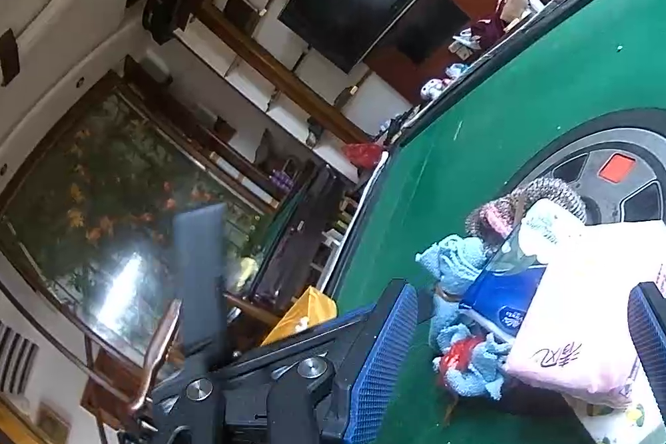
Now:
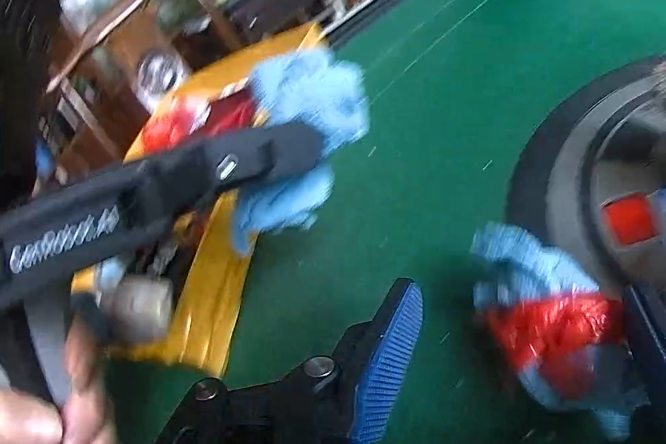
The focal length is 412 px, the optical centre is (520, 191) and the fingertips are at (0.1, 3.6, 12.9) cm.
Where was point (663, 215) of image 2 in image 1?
[465, 314]
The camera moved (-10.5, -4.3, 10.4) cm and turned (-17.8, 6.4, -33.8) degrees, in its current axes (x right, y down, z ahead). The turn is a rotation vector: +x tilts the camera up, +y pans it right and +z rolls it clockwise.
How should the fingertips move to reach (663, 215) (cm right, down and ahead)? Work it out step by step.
Match in image 1: (465, 314)
Lens distortion: small
Corrected for the turn = (465, 314) rotated by (17.8, -6.4, 33.8) degrees = (399, 127)
Shift in x = 399 - 663 = -264 px
Pixels from centre = 399 - 520 = -121 px
Depth = (focal length · move right - pixels from centre · move ahead) / shift = (412 · (-10.5) - (-121) · 10.4) / (-264) = (-4326 - (-1258.4)) / (-264) = -3067.6 / (-264) = 11.6 cm
Right of the camera ≈ 4.2 cm
Down from the camera ≈ 0.7 cm
Offset = (right, down, depth) - fingertips = (4.2, 0.7, 11.6) - (0.1, 3.6, 12.9) = (4.1, -2.9, -1.3) cm
Between the fingers? no
